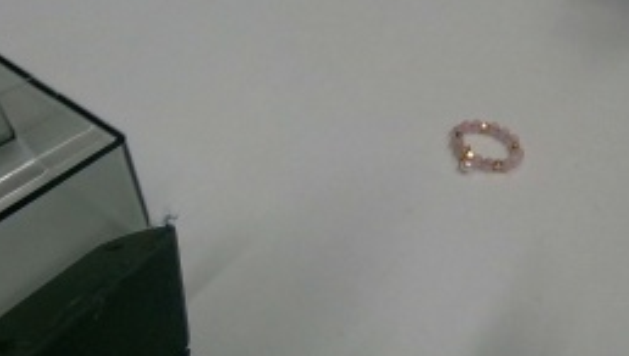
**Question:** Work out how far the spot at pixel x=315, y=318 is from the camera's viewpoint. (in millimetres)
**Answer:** about 156 millimetres

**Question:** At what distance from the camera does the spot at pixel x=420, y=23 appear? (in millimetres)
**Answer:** about 263 millimetres

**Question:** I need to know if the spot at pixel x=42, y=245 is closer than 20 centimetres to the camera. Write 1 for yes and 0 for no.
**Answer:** 1

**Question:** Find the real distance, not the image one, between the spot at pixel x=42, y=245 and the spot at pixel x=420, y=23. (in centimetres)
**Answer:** about 19.8 centimetres

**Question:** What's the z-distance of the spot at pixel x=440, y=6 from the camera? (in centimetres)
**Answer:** about 27.5 centimetres

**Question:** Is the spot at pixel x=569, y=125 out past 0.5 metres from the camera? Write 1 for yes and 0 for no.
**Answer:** 0

